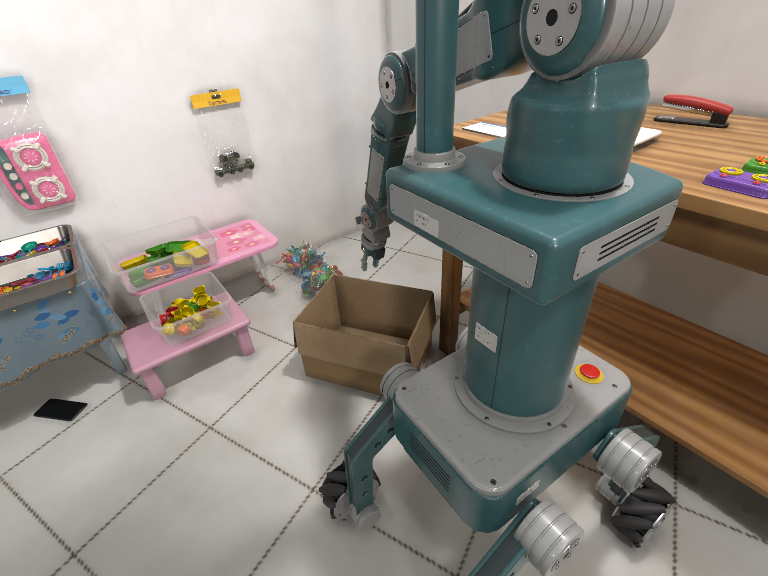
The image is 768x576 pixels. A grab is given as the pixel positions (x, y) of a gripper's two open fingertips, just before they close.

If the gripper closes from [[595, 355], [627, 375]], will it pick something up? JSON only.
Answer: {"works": false, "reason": "misses"}

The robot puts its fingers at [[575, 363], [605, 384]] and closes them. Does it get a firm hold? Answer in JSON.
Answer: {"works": true}

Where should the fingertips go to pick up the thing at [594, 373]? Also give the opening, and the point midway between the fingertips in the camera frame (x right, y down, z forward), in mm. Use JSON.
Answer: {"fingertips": [[572, 368], [606, 380]], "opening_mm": 56, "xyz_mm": [371, 156, 733]}

